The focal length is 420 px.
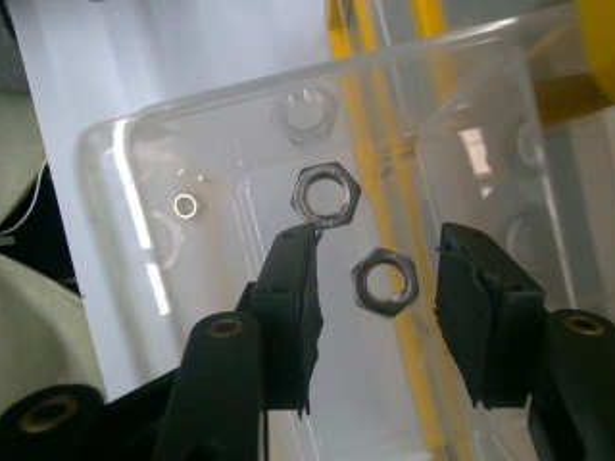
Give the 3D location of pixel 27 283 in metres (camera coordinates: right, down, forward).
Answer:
(-0.240, 0.046, 0.379)

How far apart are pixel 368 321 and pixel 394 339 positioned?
0.03m

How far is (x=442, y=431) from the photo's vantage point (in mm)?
335

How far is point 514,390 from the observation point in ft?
0.25

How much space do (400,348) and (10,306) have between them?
1.099 ft

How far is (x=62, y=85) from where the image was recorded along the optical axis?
36.3 centimetres

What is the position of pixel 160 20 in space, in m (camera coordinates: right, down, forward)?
(-0.123, -0.177, 0.361)

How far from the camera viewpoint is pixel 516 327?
2.79 inches

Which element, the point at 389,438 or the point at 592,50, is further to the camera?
the point at 389,438

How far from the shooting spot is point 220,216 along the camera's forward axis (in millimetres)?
363

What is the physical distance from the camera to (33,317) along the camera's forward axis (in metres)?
0.39

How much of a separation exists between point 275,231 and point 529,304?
0.987 feet

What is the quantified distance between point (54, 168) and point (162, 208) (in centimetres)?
9.4

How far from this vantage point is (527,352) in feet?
0.24

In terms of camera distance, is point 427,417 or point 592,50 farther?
point 427,417

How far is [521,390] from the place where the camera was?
0.07m

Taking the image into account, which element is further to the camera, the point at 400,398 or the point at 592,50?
the point at 400,398
